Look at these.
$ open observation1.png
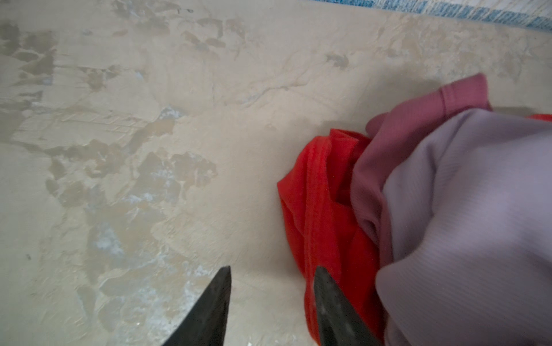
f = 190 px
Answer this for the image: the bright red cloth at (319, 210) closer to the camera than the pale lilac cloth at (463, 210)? Nope.
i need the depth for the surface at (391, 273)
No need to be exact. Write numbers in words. Nine centimetres.
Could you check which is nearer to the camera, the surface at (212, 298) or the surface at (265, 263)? The surface at (212, 298).
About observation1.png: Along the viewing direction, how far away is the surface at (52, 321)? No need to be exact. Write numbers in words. Thirteen centimetres.
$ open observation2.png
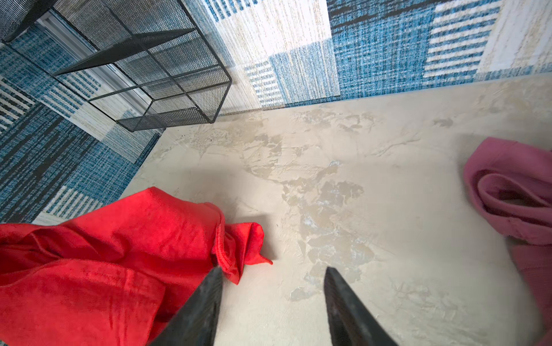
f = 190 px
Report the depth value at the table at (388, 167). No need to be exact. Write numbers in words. Twenty-nine centimetres.
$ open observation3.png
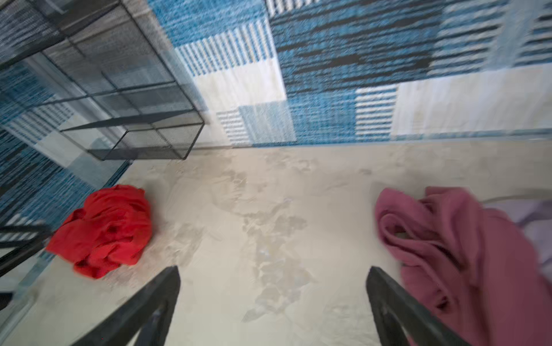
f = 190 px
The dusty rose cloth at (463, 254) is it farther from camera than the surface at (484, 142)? Nope.
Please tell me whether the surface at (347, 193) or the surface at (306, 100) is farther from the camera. The surface at (306, 100).
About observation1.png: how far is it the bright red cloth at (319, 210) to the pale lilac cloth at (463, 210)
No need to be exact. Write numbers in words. Six centimetres.
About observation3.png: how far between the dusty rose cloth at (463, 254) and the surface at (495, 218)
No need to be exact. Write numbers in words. Five centimetres.
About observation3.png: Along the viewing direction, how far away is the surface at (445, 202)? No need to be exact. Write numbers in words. Twenty-one centimetres.
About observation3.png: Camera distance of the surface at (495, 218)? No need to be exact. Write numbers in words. Nineteen centimetres.
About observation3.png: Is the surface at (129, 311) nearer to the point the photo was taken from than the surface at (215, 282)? Yep.
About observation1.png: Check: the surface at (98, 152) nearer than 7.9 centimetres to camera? Nope.
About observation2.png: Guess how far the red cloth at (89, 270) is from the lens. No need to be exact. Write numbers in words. Nineteen centimetres.
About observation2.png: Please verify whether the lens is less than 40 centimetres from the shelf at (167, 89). Nope.
